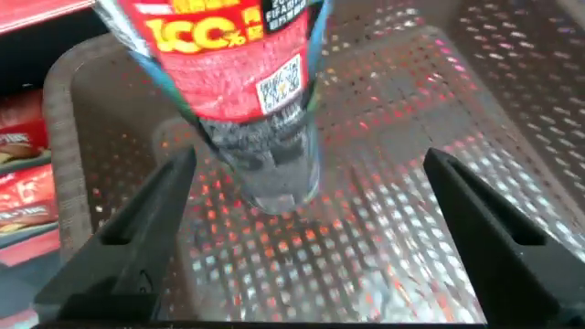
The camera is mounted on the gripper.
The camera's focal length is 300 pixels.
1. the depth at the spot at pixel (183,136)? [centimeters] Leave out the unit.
26.7
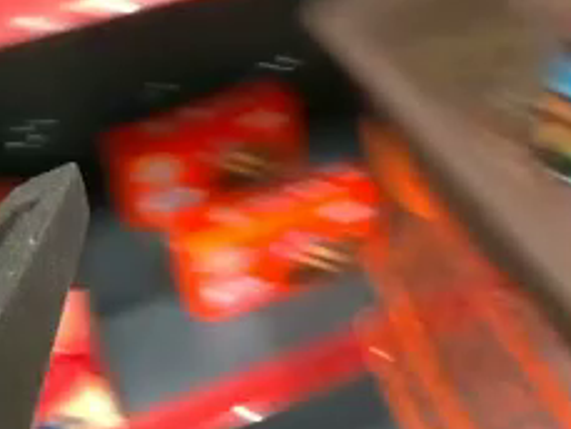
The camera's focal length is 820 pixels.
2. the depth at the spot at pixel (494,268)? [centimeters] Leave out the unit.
39.6
